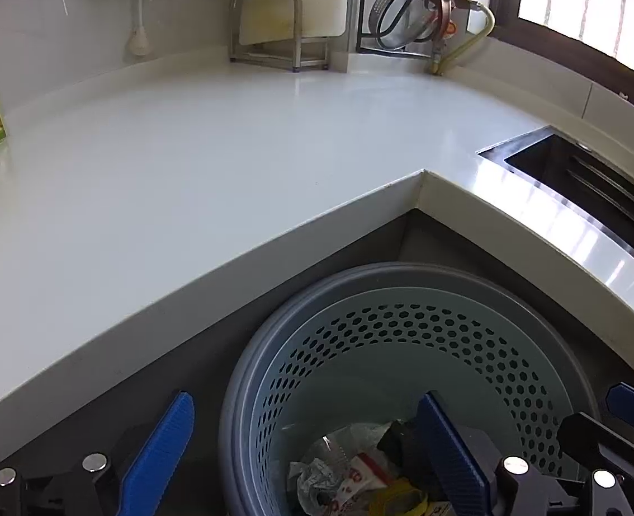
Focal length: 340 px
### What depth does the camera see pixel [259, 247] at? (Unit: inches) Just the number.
6.8

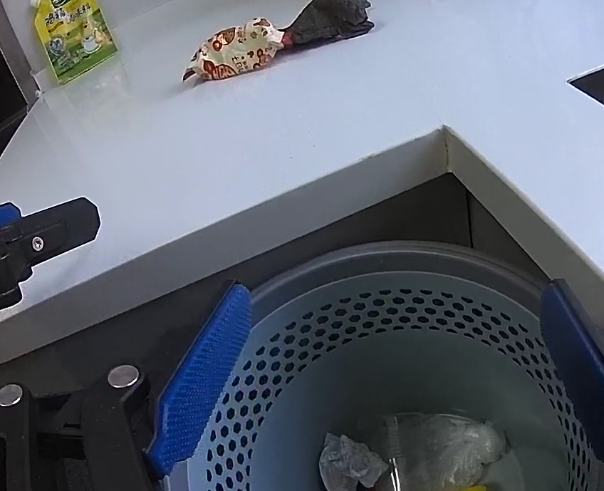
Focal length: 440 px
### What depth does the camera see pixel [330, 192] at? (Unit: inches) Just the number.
10.2

